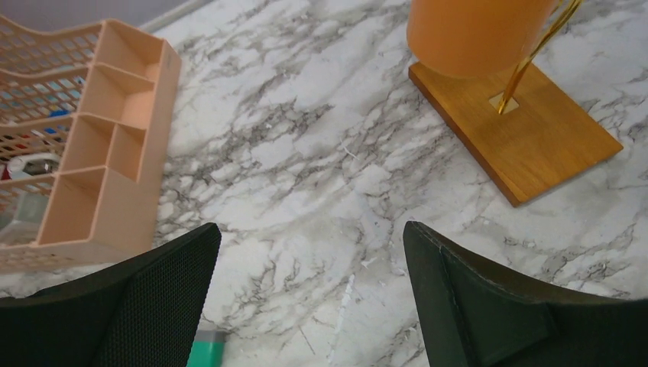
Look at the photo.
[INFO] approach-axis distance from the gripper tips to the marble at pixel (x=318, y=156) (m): 0.214
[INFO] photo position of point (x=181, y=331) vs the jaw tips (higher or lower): lower
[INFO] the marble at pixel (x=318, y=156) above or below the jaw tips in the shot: above
